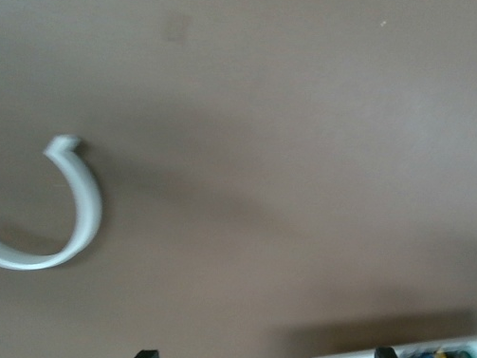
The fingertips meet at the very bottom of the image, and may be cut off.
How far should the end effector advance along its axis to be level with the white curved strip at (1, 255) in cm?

27.1 cm

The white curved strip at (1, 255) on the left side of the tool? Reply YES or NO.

YES

